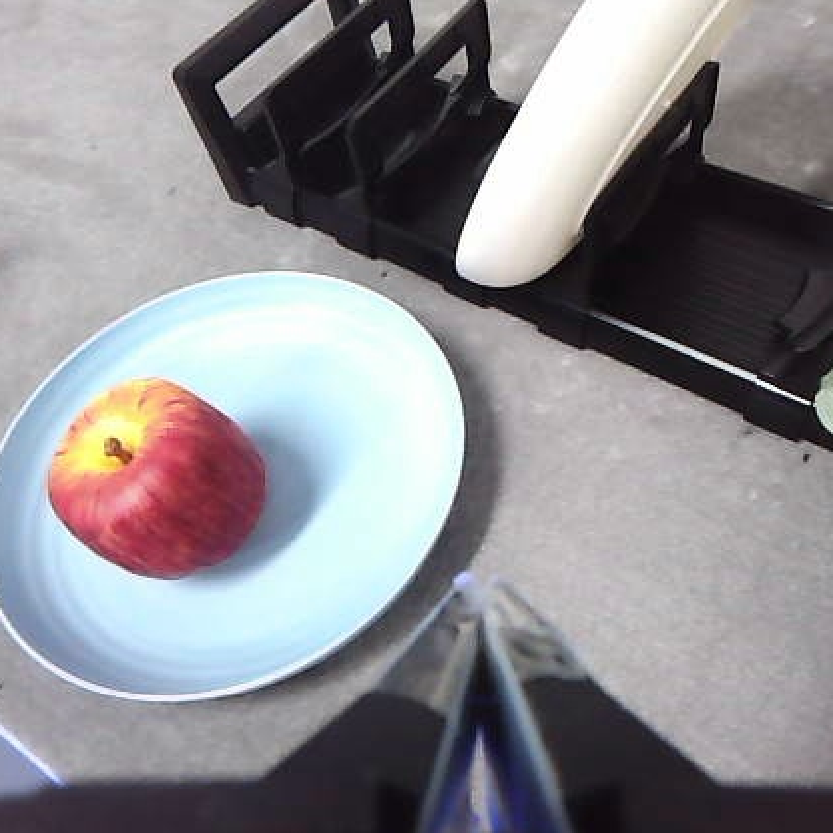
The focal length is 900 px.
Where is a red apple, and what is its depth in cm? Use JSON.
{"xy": [158, 475], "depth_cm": 31.0}
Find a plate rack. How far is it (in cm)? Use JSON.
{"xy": [706, 281], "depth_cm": 40.9}
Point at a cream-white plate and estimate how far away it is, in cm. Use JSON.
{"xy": [606, 100], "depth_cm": 26.6}
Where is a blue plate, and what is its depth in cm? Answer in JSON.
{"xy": [329, 419], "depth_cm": 39.2}
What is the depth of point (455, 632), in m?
0.11
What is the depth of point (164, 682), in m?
0.33
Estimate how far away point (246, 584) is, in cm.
35.4
